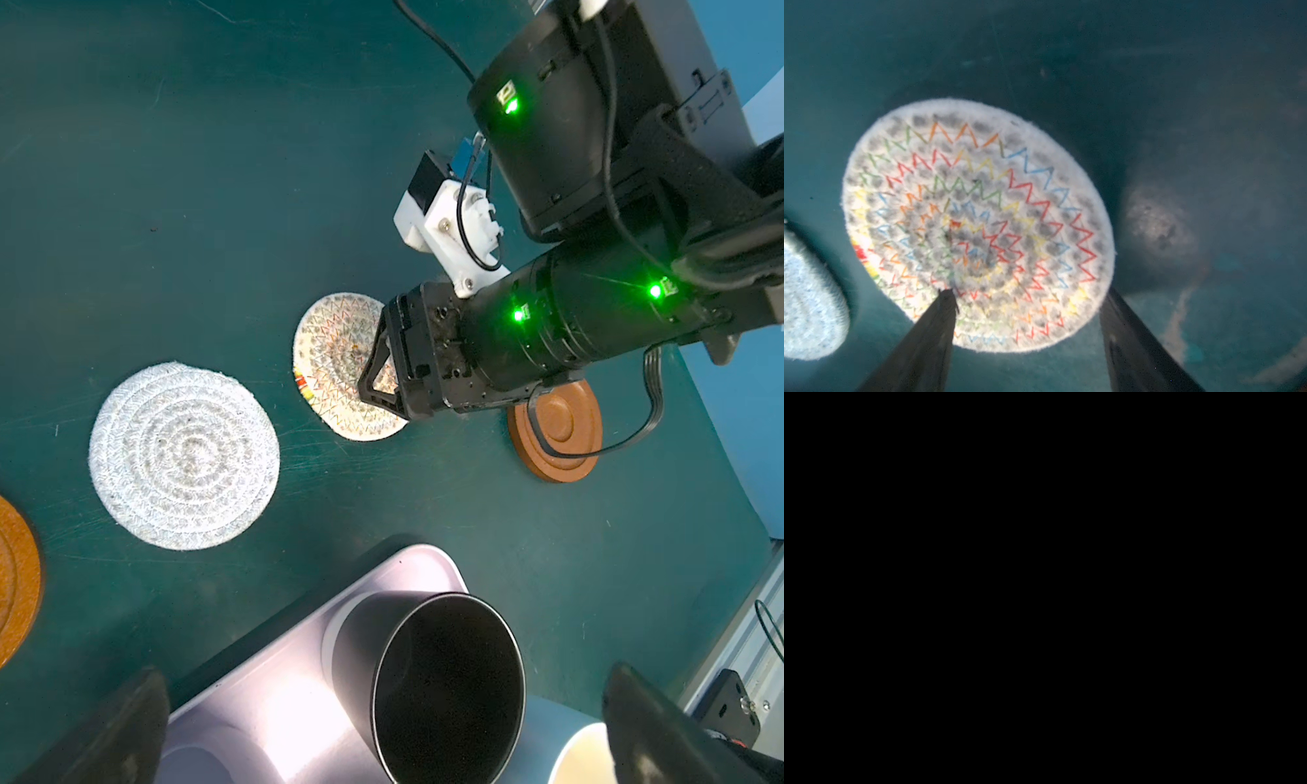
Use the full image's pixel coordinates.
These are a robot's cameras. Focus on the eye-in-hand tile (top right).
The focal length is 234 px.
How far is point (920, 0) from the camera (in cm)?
6.5
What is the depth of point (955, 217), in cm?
8.0
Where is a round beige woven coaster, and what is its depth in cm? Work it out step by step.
Location: (975, 210)
Edge pixels: (873, 124), (1083, 326)
Span in pixels = sqrt((1083 - 873)**2 + (326 - 124)**2) = 291 px
Actual span ~ 9.8 cm
Distance = focal length * actual span / span in pixels = 234 * 9.8 / 291 = 7.9 cm
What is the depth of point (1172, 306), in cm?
9.0
